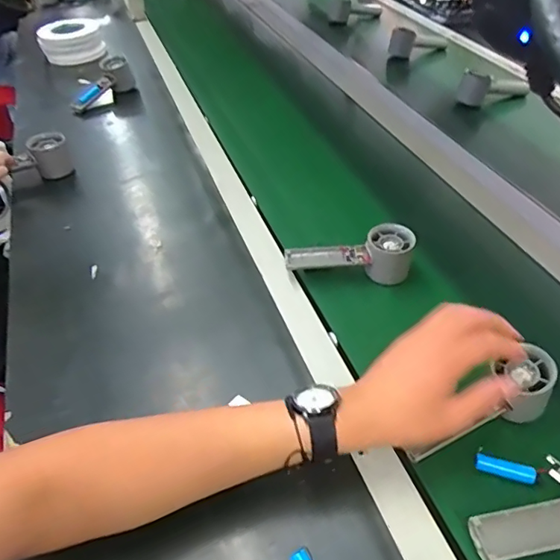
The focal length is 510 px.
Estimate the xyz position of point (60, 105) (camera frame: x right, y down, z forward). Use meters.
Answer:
(-0.425, -0.337, 1.000)

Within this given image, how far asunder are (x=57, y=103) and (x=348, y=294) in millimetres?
723

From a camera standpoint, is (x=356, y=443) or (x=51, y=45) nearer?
(x=356, y=443)

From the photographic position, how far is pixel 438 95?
1.357 m

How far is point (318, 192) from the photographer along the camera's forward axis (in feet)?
6.226

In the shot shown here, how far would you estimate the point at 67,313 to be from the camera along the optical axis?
25.35 inches

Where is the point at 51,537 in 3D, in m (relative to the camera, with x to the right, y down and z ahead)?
(-0.162, 0.183, 0.372)

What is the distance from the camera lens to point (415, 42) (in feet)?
3.774

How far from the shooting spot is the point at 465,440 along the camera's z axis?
1.539ft

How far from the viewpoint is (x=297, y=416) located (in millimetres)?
411

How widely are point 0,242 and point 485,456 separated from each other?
2.756ft

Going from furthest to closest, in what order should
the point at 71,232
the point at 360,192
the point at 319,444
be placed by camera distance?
the point at 360,192 → the point at 71,232 → the point at 319,444

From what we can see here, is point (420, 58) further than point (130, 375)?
Yes

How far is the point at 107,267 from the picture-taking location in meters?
0.665

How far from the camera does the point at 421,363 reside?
413 mm

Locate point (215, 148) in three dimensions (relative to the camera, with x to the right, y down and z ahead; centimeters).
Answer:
(-9.8, -20.1, 78.6)

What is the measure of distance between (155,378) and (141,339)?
50mm

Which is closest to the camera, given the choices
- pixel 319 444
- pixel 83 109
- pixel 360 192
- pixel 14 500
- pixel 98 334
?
pixel 14 500

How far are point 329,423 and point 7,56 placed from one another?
156.2cm

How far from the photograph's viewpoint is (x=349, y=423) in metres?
0.409

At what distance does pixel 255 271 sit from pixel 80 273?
229 mm

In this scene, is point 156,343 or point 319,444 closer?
point 319,444

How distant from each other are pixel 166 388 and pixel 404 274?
32.5 cm
